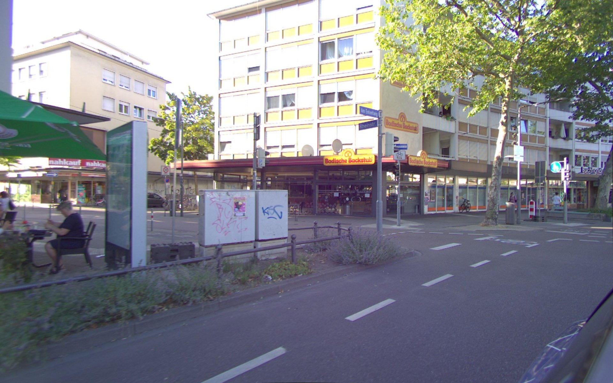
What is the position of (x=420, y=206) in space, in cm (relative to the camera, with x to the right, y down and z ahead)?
(843, 125, 2254)

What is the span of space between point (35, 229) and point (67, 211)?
0.54m

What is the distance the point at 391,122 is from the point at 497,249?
13.2 metres

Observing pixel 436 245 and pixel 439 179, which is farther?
pixel 439 179

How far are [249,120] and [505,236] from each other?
17829 mm

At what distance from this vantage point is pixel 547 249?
8249 millimetres

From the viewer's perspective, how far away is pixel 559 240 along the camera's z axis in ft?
33.4

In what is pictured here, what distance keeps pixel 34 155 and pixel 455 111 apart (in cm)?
2596

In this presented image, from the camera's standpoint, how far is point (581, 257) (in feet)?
23.8

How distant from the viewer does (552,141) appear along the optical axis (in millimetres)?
31846

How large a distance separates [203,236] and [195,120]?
78.5 feet

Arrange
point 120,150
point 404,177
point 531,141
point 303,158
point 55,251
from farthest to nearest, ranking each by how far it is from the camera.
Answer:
point 120,150
point 531,141
point 404,177
point 303,158
point 55,251

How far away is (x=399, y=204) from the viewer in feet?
74.4

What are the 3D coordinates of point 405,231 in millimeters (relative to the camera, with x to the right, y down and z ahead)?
(4072, 1649, 12540)

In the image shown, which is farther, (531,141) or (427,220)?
(531,141)

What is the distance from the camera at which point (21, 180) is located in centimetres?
3463

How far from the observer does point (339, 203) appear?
67.6 feet

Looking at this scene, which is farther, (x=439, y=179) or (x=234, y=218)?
(x=439, y=179)

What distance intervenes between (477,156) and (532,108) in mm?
9755

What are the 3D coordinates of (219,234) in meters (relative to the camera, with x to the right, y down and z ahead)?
(-1.67, 0.92, 6.42)

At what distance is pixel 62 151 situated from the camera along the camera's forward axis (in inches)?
290

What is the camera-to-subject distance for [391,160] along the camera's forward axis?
1729 centimetres

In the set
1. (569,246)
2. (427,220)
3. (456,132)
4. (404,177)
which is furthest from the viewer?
(456,132)
